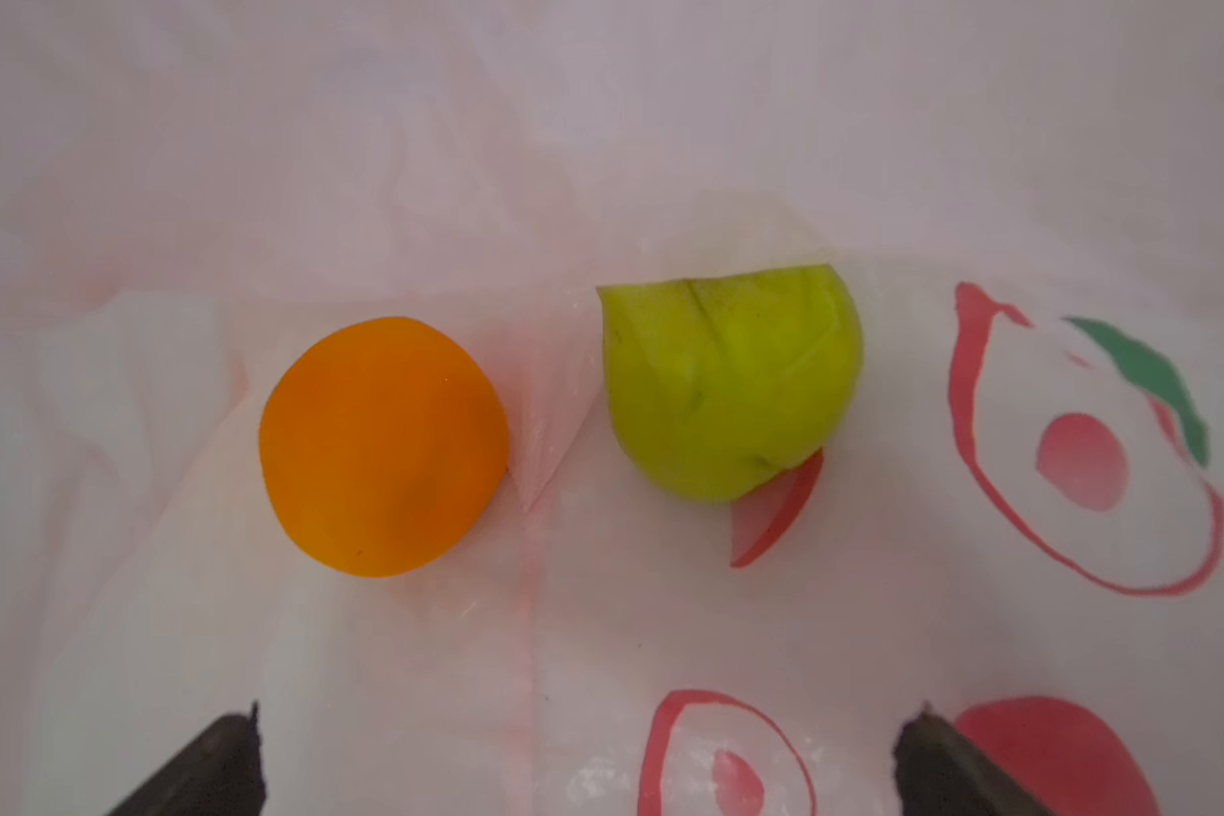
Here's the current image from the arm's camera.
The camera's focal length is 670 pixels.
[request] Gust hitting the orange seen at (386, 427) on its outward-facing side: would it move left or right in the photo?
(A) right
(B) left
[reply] (A) right
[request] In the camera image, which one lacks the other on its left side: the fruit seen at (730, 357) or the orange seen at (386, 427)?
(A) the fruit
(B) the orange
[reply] (B) the orange
